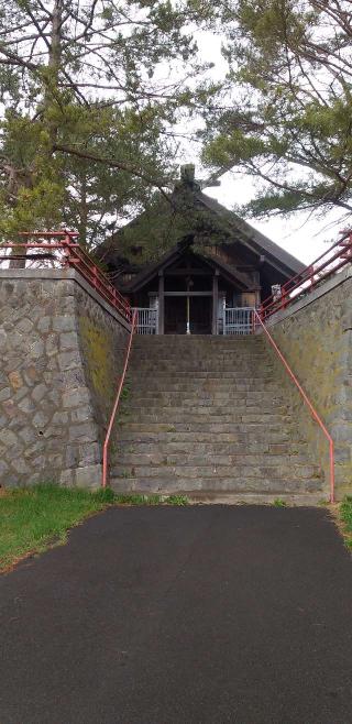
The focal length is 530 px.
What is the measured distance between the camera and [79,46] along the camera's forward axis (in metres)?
13.0

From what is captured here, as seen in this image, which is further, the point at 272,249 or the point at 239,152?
the point at 272,249

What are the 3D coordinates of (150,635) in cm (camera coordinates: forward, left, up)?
(344, 17, -179)

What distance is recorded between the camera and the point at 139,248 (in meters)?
17.7

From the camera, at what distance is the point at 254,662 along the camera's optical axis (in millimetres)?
3066

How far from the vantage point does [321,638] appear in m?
3.40

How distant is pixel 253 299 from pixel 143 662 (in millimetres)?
20570

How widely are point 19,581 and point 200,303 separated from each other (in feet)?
63.2

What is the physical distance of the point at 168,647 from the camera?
10.7ft

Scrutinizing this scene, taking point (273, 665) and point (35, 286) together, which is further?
point (35, 286)

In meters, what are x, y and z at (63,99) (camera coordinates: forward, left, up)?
(10.54, 2.26, 5.25)

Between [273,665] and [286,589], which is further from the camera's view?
[286,589]

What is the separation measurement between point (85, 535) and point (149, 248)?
12.0 m

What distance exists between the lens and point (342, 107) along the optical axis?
9.19 metres

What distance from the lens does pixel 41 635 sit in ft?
11.3

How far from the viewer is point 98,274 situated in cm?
1145

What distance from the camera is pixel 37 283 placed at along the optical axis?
9258 millimetres

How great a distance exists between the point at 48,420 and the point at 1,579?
4104mm

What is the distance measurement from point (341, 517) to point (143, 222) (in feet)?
38.3

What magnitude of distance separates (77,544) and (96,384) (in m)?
4.43

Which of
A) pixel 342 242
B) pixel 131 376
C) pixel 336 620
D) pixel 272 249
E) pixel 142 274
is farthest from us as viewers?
pixel 272 249

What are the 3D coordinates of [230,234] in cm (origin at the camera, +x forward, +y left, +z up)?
(1500, -155, 362)

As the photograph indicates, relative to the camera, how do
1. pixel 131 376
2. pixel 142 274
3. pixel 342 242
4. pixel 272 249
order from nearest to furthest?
pixel 342 242, pixel 131 376, pixel 142 274, pixel 272 249
